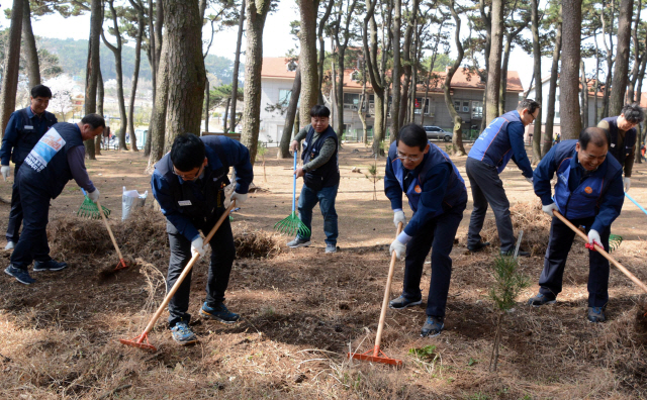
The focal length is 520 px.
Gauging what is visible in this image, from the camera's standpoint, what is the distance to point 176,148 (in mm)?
2992

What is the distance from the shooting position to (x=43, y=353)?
3133mm

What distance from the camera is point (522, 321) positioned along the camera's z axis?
393 cm

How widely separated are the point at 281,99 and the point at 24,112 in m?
43.2

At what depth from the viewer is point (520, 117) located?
5.44 metres

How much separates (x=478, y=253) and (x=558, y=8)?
22.0 meters

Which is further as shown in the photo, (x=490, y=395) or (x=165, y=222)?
(x=165, y=222)

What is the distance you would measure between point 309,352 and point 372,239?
342 centimetres

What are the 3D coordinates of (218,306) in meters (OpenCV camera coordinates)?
(-0.77, 0.78, 3.84)

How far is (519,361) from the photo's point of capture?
3.34 metres

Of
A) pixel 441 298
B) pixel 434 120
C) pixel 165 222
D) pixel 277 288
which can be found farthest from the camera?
pixel 434 120

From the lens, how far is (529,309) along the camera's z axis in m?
4.20

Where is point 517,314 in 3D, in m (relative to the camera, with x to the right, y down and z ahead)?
(1.51, 0.89, 4.09)

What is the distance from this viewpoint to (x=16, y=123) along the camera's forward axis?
17.8 ft

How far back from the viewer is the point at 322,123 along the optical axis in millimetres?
5664

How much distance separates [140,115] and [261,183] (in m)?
65.1

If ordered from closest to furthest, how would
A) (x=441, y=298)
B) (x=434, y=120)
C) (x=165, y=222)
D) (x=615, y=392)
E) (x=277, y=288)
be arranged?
(x=615, y=392), (x=441, y=298), (x=277, y=288), (x=165, y=222), (x=434, y=120)

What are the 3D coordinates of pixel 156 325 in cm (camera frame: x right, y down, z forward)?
(-117, 88, 368)

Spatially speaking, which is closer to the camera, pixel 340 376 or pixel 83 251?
pixel 340 376

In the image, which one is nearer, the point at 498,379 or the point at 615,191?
the point at 498,379

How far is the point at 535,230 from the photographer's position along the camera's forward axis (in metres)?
6.19

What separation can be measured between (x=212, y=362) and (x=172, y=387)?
0.39 meters

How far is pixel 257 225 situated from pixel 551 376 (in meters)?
4.63
